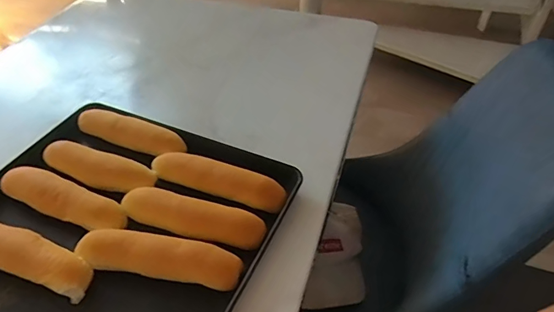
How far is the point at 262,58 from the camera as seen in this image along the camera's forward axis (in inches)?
46.80

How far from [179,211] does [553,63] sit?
1.683 feet

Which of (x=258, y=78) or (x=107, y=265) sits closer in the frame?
(x=107, y=265)

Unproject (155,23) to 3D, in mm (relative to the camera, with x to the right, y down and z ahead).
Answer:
(-369, -401, 1248)

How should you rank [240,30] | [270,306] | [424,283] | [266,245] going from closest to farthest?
1. [270,306]
2. [266,245]
3. [424,283]
4. [240,30]

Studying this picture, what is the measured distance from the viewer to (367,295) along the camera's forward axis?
744 millimetres

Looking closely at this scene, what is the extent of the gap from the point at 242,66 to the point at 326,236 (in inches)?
24.39

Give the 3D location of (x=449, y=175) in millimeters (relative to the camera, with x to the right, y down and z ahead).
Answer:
(272, 31, 648)

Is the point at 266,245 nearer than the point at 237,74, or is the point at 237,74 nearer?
the point at 266,245

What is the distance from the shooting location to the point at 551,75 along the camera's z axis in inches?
19.99

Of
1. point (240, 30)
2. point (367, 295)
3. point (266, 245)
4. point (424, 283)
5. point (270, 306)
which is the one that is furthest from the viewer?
point (240, 30)

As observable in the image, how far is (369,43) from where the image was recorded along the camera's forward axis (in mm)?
994

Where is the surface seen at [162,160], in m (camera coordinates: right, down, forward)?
(-0.158, 0.006, 0.566)

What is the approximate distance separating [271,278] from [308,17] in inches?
28.26

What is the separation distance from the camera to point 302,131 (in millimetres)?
1303

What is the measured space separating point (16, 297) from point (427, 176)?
633 millimetres

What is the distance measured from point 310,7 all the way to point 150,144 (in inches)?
73.54

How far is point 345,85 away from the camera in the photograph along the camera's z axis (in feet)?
3.77

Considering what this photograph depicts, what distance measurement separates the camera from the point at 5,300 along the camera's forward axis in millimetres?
464

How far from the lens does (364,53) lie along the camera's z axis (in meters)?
1.03

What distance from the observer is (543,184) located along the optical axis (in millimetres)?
445

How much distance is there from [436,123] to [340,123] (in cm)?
51.8

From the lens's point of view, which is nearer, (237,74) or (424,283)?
(424,283)
